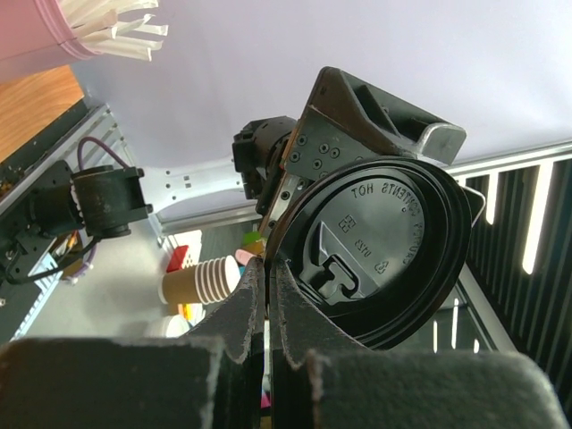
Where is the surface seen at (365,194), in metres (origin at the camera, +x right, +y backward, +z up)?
(0.031, -0.154, 0.008)

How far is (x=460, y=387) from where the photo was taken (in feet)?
0.103

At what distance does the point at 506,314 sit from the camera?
4060 mm

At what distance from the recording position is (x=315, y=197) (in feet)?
0.477

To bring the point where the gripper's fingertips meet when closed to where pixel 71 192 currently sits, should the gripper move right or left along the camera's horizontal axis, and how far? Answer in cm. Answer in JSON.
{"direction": "left", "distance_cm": 26.0}

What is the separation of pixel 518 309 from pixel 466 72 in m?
3.903

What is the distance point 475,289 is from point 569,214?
1.340 metres

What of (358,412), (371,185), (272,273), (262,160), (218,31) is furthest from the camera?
(218,31)

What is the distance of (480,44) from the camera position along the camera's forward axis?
2.261ft

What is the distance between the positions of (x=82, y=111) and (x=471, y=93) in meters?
0.714

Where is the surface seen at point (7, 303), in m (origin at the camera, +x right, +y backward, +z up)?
(-0.316, -0.421, -0.101)

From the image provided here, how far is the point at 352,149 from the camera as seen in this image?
0.739 feet

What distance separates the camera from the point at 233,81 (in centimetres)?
71.2

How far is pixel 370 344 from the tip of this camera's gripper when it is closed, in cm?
6.1

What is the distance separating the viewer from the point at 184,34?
663 mm

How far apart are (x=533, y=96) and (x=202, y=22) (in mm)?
626

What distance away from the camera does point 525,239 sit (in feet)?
11.801

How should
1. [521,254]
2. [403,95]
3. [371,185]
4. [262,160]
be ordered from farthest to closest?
[521,254], [403,95], [262,160], [371,185]

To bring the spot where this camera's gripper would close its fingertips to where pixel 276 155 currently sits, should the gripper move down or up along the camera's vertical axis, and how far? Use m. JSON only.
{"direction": "up", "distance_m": 0.057}

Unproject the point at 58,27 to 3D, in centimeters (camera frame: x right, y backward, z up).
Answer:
(-23.2, -38.3, 19.1)

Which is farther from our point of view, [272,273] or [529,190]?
[529,190]

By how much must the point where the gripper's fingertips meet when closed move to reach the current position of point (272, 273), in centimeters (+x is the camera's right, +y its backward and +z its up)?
(0.3, 2.6, 0.0)

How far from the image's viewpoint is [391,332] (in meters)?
0.169

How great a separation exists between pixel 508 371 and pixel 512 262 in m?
4.399

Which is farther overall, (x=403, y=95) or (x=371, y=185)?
(x=403, y=95)

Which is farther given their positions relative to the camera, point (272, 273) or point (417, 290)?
point (417, 290)

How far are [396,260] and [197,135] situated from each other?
2.201ft
